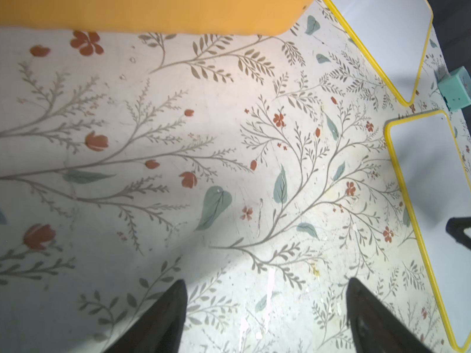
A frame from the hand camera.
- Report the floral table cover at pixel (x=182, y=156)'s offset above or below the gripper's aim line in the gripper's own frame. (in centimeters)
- It's 3.7 cm up.
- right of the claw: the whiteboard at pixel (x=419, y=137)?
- yes
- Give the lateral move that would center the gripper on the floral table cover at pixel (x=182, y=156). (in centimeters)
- Looks like 5.8 cm left.
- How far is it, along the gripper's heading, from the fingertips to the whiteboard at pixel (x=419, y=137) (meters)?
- Still 0.238 m.
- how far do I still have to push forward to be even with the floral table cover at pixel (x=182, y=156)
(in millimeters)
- 68 mm in the pointing direction.
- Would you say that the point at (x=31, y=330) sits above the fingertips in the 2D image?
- No.
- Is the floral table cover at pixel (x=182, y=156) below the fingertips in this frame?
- No.
